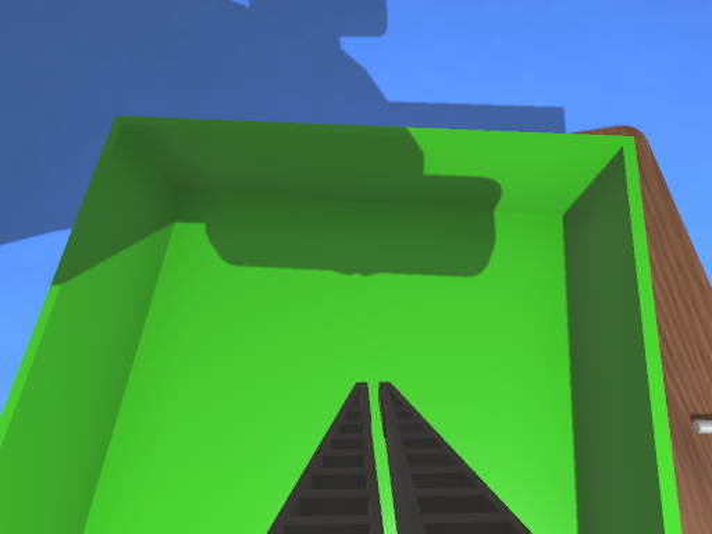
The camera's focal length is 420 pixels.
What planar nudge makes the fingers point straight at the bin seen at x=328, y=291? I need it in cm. Left by 2.3 centimetres, up by 0.7 centimetres
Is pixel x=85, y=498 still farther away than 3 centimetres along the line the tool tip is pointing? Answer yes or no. Yes
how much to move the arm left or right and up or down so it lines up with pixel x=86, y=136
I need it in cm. Left by 23.9 centimetres, up by 12.1 centimetres
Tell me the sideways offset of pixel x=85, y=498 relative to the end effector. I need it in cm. Left by 16.9 centimetres
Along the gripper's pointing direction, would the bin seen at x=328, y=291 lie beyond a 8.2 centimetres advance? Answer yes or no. Yes
